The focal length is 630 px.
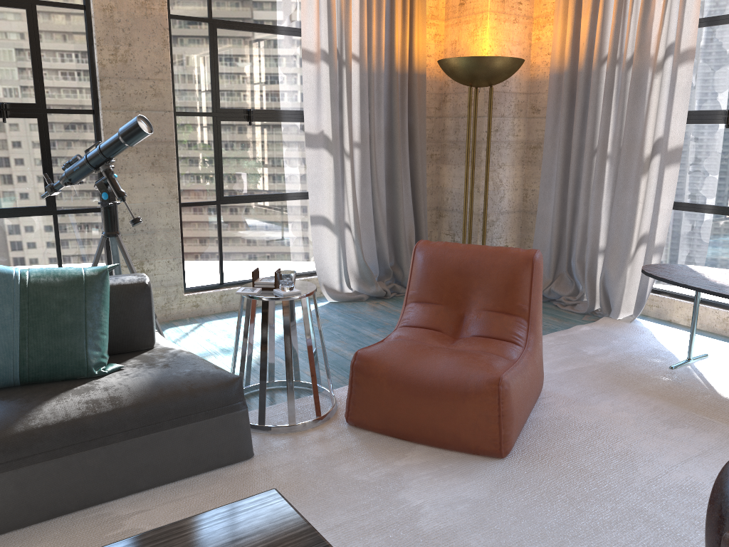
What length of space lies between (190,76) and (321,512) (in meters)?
3.21

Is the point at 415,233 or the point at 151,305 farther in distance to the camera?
the point at 415,233

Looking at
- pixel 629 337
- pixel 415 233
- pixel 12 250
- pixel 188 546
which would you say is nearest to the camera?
pixel 188 546

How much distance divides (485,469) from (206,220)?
9.44 feet

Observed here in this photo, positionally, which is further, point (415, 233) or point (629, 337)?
point (415, 233)

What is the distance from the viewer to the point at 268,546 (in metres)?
1.57

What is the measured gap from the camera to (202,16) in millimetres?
4304

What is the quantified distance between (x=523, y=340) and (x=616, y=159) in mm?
2135

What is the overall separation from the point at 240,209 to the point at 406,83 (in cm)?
167

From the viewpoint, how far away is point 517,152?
5424 mm

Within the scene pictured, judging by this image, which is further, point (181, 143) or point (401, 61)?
point (401, 61)

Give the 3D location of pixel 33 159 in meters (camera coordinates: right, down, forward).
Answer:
(-2.04, -0.70, 3.89)

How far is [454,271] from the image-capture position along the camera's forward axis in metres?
3.19

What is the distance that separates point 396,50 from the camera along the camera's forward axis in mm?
4920

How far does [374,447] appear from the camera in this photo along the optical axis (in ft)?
8.86

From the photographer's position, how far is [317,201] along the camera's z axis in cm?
487

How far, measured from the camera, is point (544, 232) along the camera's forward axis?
512cm

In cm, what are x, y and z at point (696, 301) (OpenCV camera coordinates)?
(191, 16, 364)

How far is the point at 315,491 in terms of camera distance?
2.37 metres

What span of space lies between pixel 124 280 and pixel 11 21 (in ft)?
6.68

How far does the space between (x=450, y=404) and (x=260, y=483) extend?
828 mm

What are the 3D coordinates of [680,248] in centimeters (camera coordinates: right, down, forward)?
(225, -18, 450)

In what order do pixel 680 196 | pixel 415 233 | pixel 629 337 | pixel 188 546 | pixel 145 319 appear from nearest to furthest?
pixel 188 546 → pixel 145 319 → pixel 629 337 → pixel 680 196 → pixel 415 233
